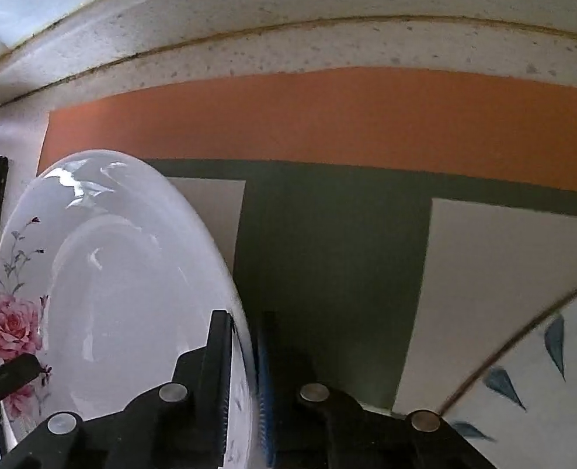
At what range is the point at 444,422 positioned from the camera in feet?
0.214

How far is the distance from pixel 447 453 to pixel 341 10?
0.150 meters

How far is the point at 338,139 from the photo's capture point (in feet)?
0.434

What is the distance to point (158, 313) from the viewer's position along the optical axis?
0.152m

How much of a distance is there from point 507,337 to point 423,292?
1.40 inches

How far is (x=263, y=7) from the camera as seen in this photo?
0.133 meters

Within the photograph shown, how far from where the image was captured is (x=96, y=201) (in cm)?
15.6

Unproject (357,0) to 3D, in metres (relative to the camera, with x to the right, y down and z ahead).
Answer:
(0.030, -0.091, 0.119)

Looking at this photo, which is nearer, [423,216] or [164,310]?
[423,216]

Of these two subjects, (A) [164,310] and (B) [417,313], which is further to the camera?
(A) [164,310]

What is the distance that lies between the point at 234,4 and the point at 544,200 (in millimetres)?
144

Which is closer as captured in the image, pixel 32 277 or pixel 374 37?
pixel 374 37

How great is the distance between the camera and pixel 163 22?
148 millimetres

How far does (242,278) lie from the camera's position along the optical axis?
145 millimetres

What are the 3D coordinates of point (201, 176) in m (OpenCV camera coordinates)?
(-0.038, -0.026, 0.156)

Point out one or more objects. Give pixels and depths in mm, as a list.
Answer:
- green-and-white checked mat (330,242): 132 mm

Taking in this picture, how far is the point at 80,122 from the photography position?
0.197 m

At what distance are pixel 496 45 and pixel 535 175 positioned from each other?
51 mm
